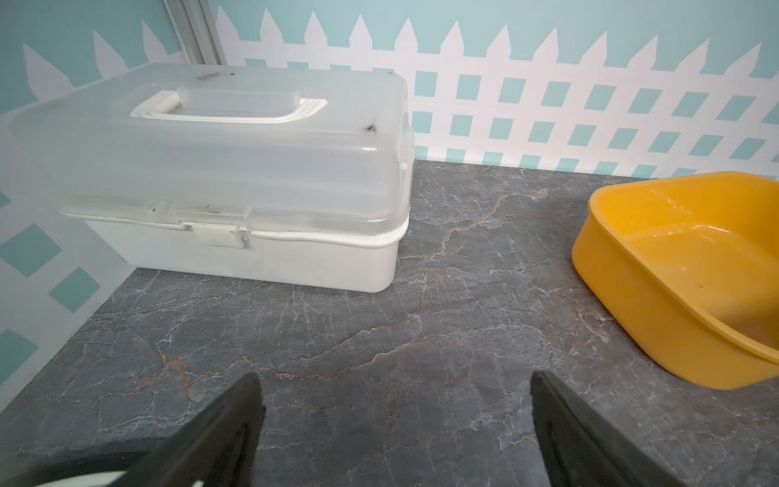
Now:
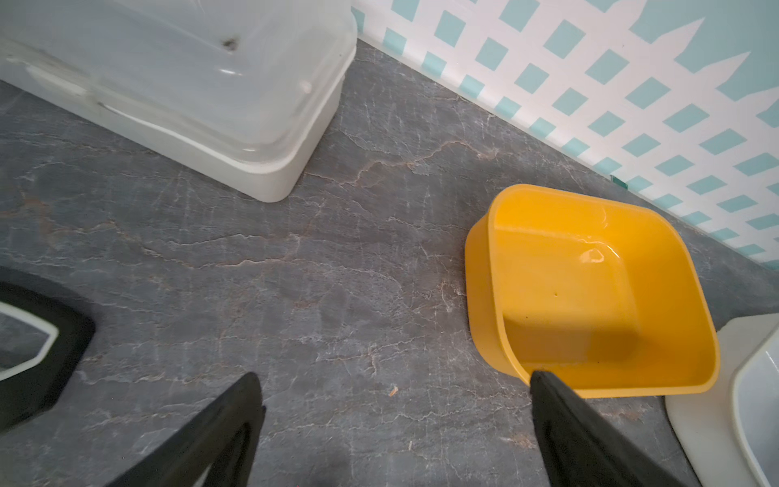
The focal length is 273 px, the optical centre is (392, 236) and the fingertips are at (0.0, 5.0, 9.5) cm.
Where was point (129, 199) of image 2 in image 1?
[255, 330]
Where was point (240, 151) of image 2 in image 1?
[371, 225]
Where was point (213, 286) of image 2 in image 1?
[356, 392]
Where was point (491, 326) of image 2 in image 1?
[693, 327]
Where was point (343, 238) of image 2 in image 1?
[458, 302]
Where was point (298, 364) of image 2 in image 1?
[483, 460]
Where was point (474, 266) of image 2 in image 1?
[606, 281]
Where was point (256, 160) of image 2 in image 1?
[382, 231]
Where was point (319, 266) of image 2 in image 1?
[449, 337]
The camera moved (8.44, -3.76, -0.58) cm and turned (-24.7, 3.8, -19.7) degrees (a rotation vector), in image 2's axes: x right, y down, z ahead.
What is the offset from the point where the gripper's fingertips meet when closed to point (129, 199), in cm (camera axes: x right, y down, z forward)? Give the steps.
In image 1: (255, 330)
Lens distortion: small
Without the rotation = (255, 330) rotated by (24.7, -3.8, 19.7) degrees = (230, 157)
Parallax in x = 230 - 129 = 101 px
Pixels from centre = 230 - 392 = -162 px
Depth = (focal length * move right - pixels from centre * move ahead) / parallax = (273 * 8.44 - (-162) * (-0.58)) / 101 = (2304.12 - 93.96) / 101 = 2210.16 / 101 = 21.9 cm
Right of the camera ~ -21.2 cm
Down from the camera ~ -2.8 cm
Offset = (right, down, depth) - fingertips = (-21.2, -2.8, 21.9) - (0.0, 5.0, 9.5) = (-21.2, -7.8, 12.4) cm
If I closed now, would that point be between the fingertips? no
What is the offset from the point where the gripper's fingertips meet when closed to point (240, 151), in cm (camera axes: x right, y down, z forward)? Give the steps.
In image 1: (371, 225)
Lens distortion: small
Without the rotation = (371, 225) rotated by (24.7, -3.8, 19.7) degrees = (377, 88)
Parallax in x = 377 - 240 = 137 px
Pixels from centre = 377 - 392 = -15 px
Depth = (focal length * move right - pixels from centre * move ahead) / parallax = (273 * 8.44 - (-15) * (-0.58)) / 137 = (2304.12 - 8.7) / 137 = 2295.42 / 137 = 16.8 cm
Right of the camera ~ -9.4 cm
Down from the camera ~ -4.9 cm
Offset = (right, down, depth) - fingertips = (-9.4, -4.9, 16.8) - (0.0, 5.0, 9.5) = (-9.4, -9.9, 7.3) cm
If I closed now, would that point be between the fingertips? no
